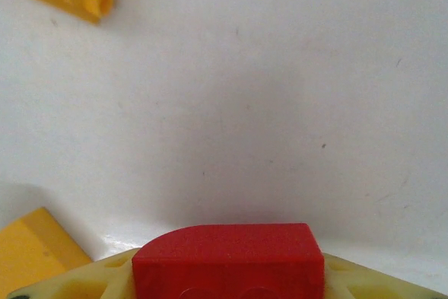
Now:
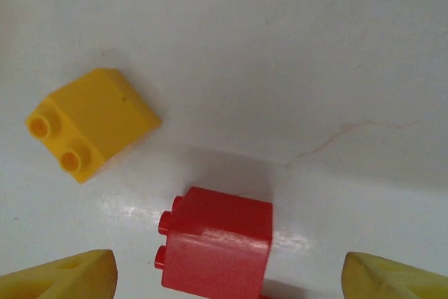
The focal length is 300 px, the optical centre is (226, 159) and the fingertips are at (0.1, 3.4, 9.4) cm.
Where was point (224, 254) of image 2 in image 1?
out of view
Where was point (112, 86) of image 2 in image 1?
[33, 238]
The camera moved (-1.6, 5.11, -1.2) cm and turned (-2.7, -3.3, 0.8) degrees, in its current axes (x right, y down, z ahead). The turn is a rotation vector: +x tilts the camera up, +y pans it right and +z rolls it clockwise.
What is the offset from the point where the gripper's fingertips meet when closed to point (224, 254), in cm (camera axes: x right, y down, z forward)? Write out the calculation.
Match in image 1: out of view, so can't triangulate
Depth by eye ≈ 10.8 cm
Right of the camera = (x - centre x) · depth / focal length = (224 - 226) · 10.8 / 300 = -0.1 cm
Down from the camera = (y - centre y) · depth / focal length = (254 - 159) · 10.8 / 300 = 3.4 cm
Offset = (right, down, depth) - fingertips = (-0.1, 3.4, 10.8) - (0.1, 3.4, 9.4) = (-0.2, 0.0, 1.4) cm
Would the fingertips close on that exact spot? maybe
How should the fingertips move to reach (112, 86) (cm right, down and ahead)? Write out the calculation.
Match in image 1: (33, 238)
Lens distortion: small
With the camera's turn undone = (33, 238) rotated by (2.7, 3.3, -0.8) degrees = (59, 223)
Parallax in y = 223 - 86 = 137 px
Pixels from centre = 223 - 159 = 64 px
Depth = (focal length · move down - pixels from centre · move ahead) / parallax = (300 · 5.11 - 64 · (-1.2)) / 137 = (1533 - (-76.8)) / 137 = 1609.8 / 137 = 11.8 cm
Right of the camera = (x - centre x) · depth / focal length = (112 - 226) · 11.8 / 300 = -4.5 cm
Down from the camera = (y - centre y) · depth / focal length = (86 - 159) · 11.8 / 300 = -2.9 cm
Offset = (right, down, depth) - fingertips = (-4.5, -2.9, 11.8) - (0.1, 3.4, 9.4) = (-4.6, -6.3, 2.4) cm
Would the fingertips close on that exact spot? no
